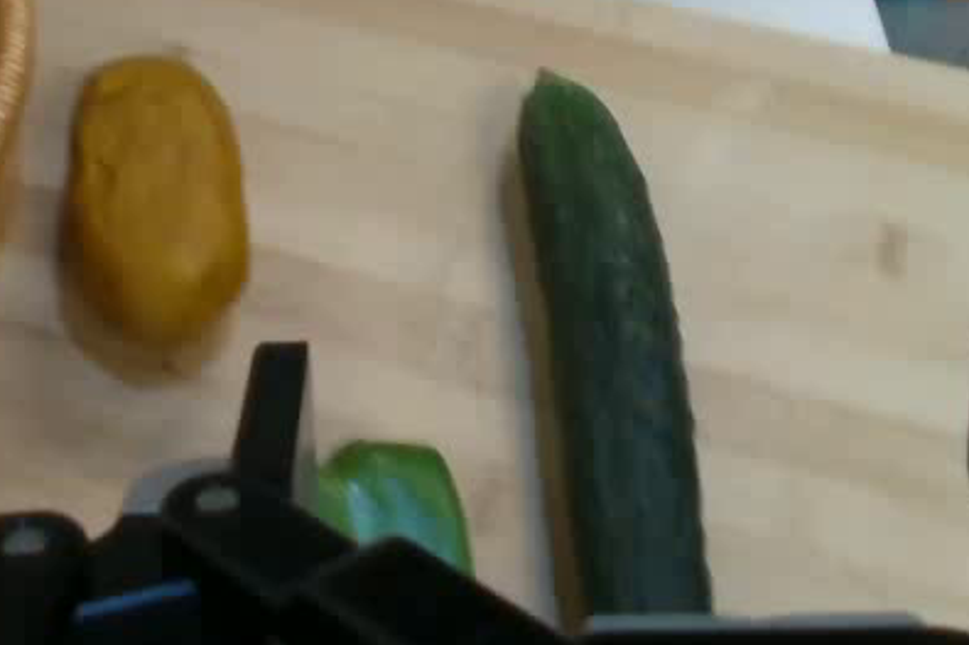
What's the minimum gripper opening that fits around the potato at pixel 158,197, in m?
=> 0.051
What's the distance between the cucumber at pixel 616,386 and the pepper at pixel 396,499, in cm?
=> 7.1
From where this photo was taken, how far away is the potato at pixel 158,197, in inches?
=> 16.9
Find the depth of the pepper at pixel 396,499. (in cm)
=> 40.6
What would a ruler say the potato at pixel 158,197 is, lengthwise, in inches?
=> 3.5
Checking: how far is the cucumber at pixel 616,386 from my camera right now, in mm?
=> 421
